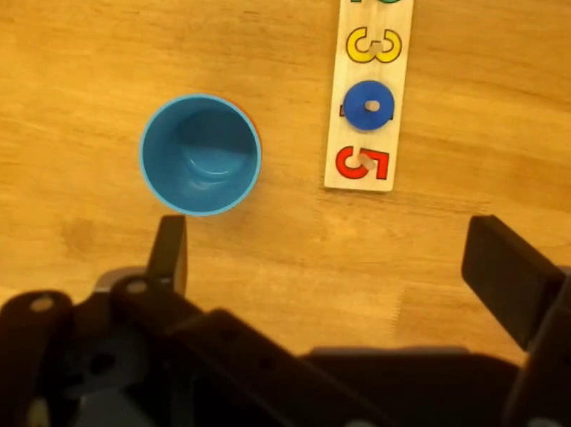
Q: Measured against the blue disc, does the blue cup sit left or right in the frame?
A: left
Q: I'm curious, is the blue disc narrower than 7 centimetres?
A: yes
